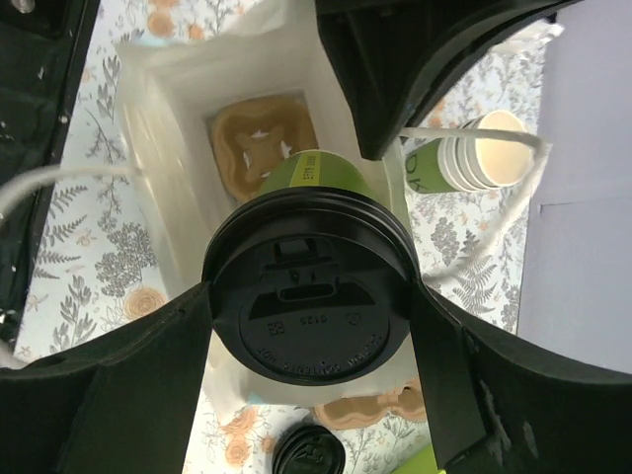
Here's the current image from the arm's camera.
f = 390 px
Would the lid seen at (310,267) go between two walls 12 cm apart?
Answer:
Yep
Where along the depth axis is the lid seen at (310,267), counting from the camera, in centimetres? Just the number.
Answer:
13.5
